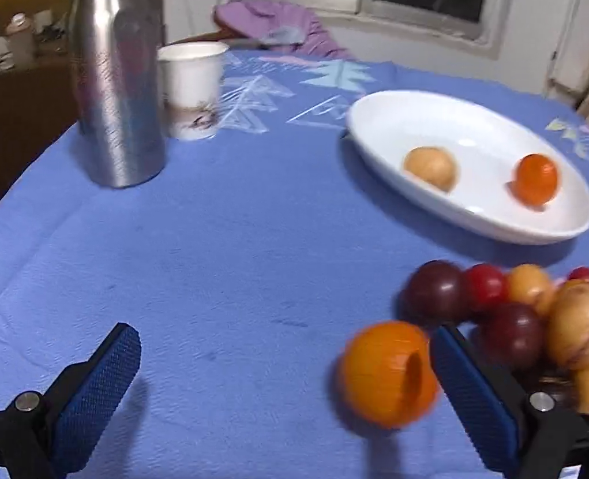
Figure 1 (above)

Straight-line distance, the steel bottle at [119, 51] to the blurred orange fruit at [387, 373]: 9.6 in.
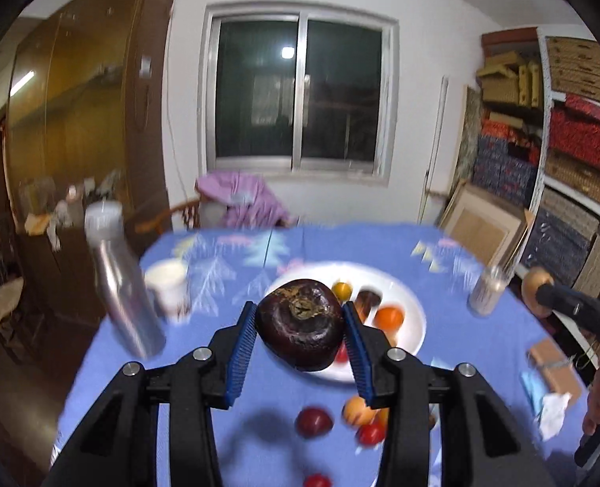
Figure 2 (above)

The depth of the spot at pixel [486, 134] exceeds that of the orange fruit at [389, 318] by 33.3 in.
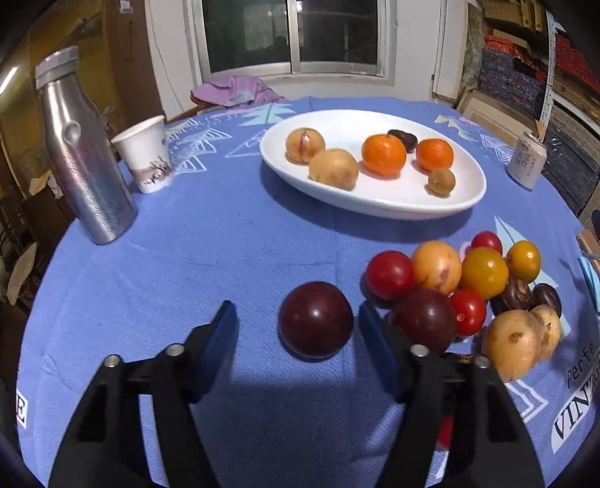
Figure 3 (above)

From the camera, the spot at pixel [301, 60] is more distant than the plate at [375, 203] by 35.3 in.
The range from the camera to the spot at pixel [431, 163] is 8.3 in.
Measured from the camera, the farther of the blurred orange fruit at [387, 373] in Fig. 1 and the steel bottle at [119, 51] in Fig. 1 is the steel bottle.
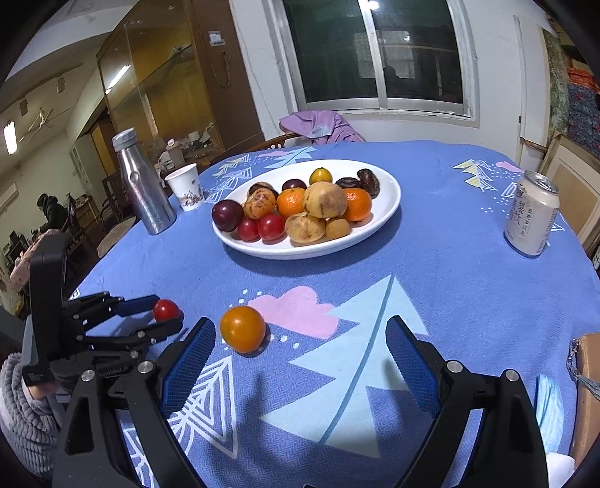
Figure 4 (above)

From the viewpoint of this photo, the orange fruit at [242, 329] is 6.6 in away.
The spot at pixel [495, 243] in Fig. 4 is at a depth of 8.4 in.
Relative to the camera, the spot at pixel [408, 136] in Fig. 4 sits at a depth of 43.7 in.
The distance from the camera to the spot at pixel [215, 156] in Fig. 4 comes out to 43.8 in.
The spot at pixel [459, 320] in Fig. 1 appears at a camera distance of 6.7 in.
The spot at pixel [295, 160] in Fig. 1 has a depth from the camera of 12.1 in.
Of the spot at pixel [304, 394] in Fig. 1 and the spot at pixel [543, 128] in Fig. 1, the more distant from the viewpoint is the spot at pixel [543, 128] in Fig. 1.
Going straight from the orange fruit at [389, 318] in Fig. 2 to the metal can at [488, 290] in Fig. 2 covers 9.0 in.
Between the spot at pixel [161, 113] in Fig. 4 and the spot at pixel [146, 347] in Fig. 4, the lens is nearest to the spot at pixel [146, 347] in Fig. 4.
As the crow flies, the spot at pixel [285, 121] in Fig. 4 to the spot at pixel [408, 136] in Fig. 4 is 28.0 in.
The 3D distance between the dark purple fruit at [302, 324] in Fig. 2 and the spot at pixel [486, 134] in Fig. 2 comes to 73.3 in.
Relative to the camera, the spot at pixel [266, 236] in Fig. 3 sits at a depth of 7.2 in.
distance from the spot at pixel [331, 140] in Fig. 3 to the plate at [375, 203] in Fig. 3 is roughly 7.1 in
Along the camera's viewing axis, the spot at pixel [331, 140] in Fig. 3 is 11.2 in out.
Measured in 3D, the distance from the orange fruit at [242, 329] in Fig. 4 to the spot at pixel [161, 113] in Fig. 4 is 66.8 in.
